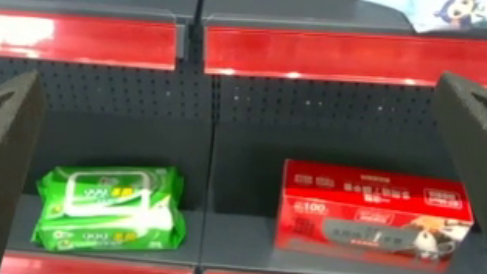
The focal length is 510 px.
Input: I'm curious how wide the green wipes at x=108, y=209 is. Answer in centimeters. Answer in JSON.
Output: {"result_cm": 11.1}
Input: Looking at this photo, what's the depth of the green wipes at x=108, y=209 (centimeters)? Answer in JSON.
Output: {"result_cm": 66.4}
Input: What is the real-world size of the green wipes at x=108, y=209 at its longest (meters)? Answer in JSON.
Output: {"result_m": 0.179}
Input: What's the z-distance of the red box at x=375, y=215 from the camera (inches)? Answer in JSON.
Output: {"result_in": 25.0}
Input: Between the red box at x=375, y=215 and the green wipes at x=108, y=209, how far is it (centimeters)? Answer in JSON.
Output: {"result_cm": 34.1}
